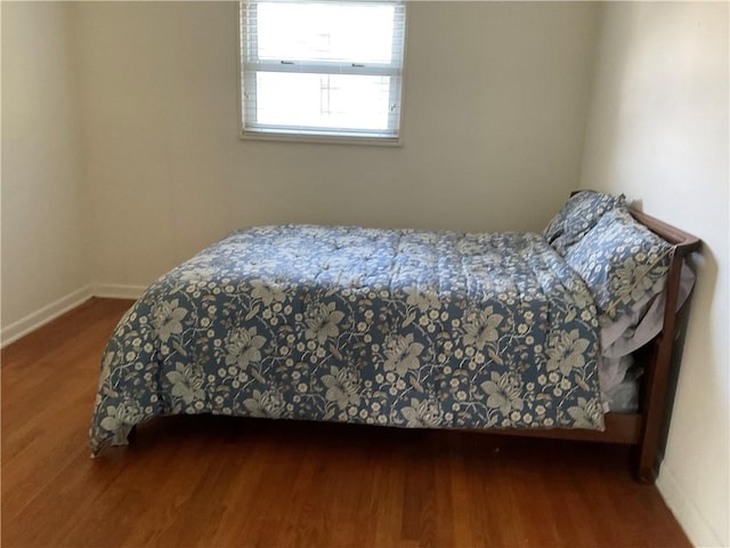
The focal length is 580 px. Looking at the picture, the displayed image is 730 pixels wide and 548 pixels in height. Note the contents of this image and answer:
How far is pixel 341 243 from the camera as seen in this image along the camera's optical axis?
2742 mm

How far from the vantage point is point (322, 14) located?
3.32 meters

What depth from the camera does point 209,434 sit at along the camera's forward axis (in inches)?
87.1

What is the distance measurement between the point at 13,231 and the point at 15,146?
43 centimetres

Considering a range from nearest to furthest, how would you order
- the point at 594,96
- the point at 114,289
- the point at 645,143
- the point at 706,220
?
the point at 706,220, the point at 645,143, the point at 594,96, the point at 114,289

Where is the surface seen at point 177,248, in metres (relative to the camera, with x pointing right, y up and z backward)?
(-1.19, 0.16, -3.70)

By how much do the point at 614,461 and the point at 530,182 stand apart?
178 cm

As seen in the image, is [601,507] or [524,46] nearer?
[601,507]

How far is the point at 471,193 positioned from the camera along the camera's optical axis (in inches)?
136

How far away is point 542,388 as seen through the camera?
6.44ft

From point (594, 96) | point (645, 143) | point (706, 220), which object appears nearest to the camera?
point (706, 220)

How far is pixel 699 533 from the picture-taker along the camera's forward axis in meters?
1.70

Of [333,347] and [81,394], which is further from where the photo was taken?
[81,394]

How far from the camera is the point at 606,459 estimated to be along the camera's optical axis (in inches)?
84.3

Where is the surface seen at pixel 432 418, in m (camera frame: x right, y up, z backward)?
(0.23, -0.50, -2.01)

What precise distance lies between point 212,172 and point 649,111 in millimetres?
2401

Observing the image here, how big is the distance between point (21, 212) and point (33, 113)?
54 cm

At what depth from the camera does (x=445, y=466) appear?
2070 mm

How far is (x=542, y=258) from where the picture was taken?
246 centimetres

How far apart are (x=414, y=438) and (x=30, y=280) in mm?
2303

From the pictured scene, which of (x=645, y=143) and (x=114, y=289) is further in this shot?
(x=114, y=289)

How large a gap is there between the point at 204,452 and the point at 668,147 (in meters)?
2.02

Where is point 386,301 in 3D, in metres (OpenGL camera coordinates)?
(0.07, -0.10, -2.02)
